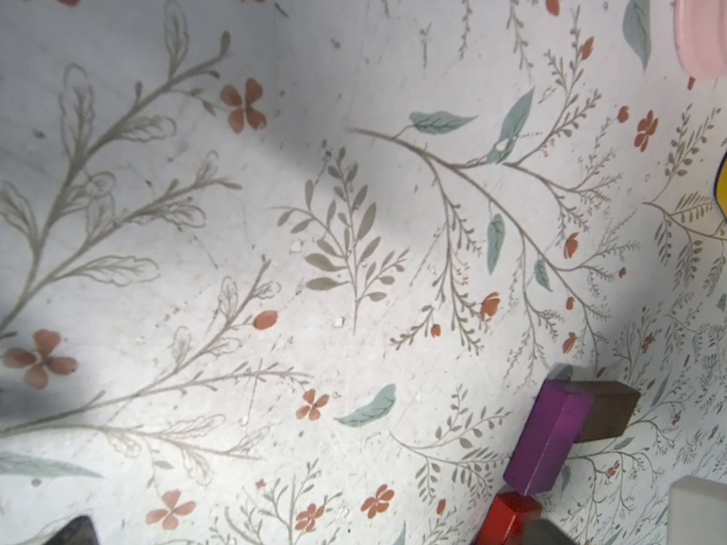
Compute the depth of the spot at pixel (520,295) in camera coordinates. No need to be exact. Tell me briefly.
20 cm or so.
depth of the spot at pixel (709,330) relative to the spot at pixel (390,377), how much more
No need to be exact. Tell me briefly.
20 cm.
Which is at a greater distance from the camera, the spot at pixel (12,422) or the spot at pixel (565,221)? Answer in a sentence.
The spot at pixel (565,221) is more distant.
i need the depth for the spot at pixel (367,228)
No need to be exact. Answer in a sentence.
The depth is 14 cm.
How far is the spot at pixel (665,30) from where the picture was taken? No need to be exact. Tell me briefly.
Approximately 20 cm.
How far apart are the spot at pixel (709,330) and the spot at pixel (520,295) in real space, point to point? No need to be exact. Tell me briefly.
Approximately 25 cm.
